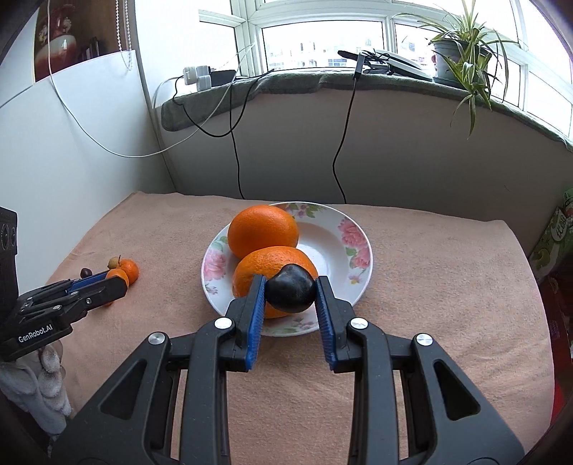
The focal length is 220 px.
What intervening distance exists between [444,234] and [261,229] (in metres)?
0.247

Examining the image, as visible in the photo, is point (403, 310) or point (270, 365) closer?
point (270, 365)

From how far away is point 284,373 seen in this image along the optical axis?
15.6 cm

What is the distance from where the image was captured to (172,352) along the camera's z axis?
0.063 m

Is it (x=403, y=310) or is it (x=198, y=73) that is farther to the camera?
(x=198, y=73)

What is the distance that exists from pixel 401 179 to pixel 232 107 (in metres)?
0.384

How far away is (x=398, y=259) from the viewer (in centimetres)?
23.5

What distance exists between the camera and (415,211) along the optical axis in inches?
11.63

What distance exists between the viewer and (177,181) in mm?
606

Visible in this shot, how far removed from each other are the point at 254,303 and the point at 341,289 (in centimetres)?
12.7

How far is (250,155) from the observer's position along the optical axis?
467 mm

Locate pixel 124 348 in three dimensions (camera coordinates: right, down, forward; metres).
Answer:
(-0.185, 0.139, 0.169)

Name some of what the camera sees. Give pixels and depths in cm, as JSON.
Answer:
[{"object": "dark plum", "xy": [291, 292], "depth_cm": 10.9}, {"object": "plate", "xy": [360, 258], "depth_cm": 21.4}]

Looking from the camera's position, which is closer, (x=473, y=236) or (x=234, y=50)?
(x=473, y=236)

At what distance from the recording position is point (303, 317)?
0.178 metres

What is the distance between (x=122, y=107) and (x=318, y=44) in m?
0.997

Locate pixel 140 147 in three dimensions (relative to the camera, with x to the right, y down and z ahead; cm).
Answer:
(-39.9, -21.3, 47.3)

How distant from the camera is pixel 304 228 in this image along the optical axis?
0.276 metres
